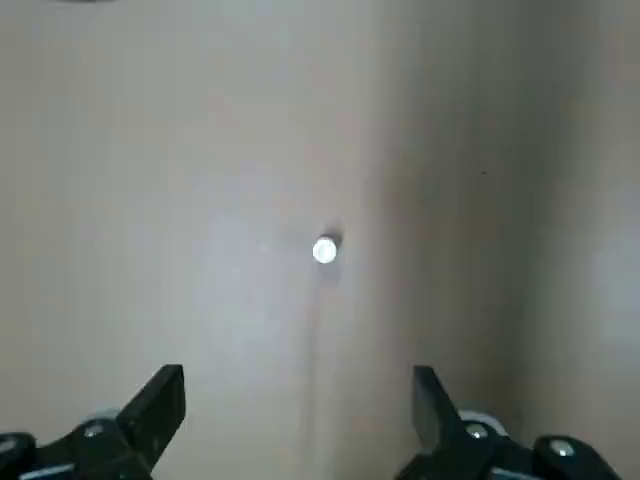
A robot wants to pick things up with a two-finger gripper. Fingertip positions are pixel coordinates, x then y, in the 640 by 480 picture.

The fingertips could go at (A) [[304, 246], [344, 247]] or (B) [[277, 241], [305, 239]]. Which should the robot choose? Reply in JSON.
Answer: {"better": "A", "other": "misses"}

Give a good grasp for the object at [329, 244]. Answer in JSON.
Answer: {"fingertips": [[307, 246], [342, 248]]}

